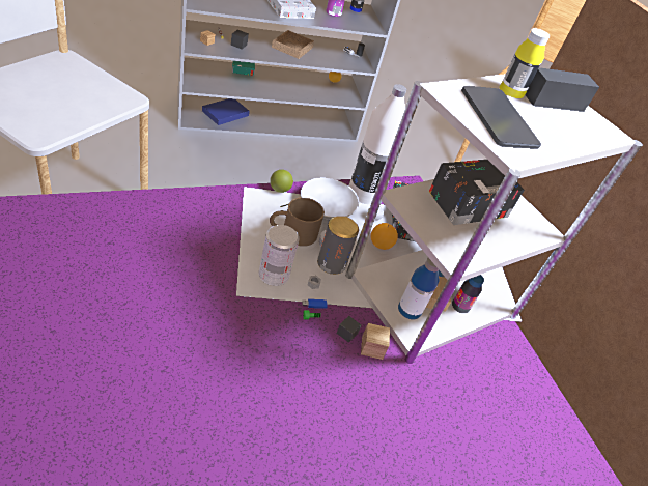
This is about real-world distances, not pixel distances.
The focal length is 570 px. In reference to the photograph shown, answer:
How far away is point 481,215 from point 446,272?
0.165 m

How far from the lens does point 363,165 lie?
1374 mm

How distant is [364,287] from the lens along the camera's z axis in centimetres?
122.0

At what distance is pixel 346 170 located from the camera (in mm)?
2602

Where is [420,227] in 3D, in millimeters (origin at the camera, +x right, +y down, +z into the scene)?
(176, -28, 1035)

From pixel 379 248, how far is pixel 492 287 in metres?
0.275

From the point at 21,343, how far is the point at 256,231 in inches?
20.35

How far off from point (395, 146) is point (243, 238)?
0.436m

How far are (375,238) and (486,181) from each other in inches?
12.99

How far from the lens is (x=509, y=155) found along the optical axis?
826mm

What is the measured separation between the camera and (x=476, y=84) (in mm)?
967

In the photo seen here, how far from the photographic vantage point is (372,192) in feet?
4.644

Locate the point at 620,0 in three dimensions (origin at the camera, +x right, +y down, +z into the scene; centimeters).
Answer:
(65.9, -53.9, 124.8)

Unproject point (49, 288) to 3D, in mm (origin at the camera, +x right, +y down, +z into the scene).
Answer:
(-513, 85, 1073)

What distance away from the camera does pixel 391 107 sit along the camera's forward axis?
1270 mm

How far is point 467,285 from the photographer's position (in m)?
1.185

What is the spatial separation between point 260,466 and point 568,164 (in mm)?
681

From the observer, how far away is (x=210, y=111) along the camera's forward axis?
262.8cm
